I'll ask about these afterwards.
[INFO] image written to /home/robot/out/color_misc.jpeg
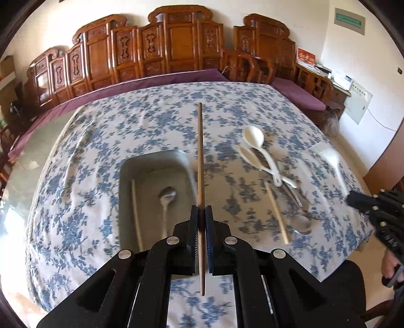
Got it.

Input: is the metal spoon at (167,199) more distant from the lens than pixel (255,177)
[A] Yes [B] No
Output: [B]
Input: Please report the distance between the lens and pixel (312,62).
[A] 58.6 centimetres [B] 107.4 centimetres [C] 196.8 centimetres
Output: [B]
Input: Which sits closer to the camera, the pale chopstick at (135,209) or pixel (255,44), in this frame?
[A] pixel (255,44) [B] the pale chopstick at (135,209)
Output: [B]
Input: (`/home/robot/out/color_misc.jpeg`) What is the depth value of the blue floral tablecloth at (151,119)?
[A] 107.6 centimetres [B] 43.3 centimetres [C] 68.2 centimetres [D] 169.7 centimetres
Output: [B]
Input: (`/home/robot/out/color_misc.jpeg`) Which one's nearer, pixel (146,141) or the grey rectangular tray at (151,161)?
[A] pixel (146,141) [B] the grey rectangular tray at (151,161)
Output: [B]
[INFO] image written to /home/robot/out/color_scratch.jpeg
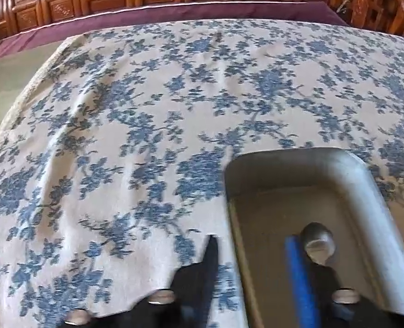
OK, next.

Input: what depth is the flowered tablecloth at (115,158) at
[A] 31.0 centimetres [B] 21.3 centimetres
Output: [A]
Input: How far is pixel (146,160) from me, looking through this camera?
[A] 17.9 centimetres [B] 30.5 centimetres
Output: [B]
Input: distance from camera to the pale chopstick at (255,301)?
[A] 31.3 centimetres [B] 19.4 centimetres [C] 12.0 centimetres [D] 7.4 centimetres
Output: [B]
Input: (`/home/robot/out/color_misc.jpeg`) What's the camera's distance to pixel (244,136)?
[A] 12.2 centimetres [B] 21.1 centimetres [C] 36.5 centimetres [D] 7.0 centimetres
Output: [C]
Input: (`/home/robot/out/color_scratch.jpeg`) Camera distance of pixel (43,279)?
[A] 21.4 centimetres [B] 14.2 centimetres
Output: [A]
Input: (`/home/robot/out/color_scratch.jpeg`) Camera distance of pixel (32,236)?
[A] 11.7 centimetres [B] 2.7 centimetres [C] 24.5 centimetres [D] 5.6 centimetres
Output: [C]
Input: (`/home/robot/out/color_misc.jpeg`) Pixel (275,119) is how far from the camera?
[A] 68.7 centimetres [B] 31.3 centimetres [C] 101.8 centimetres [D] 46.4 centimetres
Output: [D]
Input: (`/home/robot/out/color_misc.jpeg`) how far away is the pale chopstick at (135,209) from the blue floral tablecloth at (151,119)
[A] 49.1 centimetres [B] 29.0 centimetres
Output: [B]
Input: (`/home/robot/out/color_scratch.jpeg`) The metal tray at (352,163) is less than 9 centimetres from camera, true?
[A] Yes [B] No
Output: [B]
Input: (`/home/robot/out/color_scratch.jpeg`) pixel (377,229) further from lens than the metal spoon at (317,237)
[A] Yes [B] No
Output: [B]
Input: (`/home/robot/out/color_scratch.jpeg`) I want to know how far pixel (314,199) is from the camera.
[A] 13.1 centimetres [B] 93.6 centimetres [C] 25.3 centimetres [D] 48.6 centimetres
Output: [C]
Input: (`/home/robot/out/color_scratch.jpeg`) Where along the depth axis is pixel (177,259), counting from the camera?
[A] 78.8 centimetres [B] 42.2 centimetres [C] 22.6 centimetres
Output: [C]
